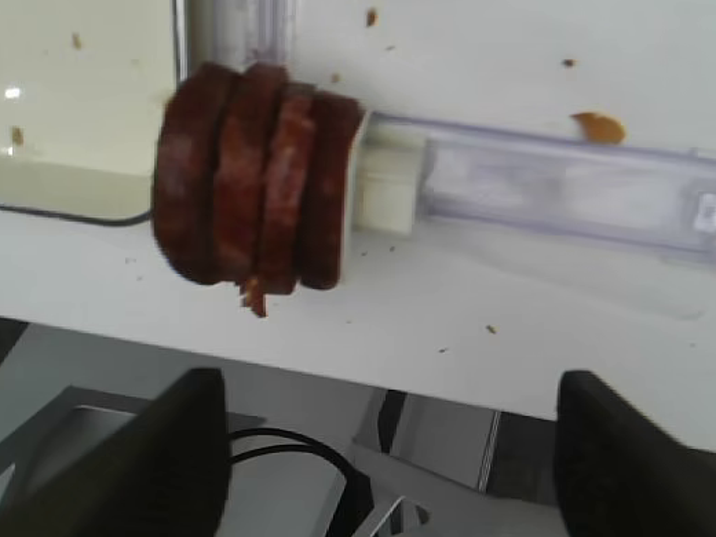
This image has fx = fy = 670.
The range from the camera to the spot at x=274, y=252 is 17.5cm.
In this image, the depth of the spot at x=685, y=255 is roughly 21.7cm.
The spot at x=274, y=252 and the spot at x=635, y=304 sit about 12.9cm from each other.
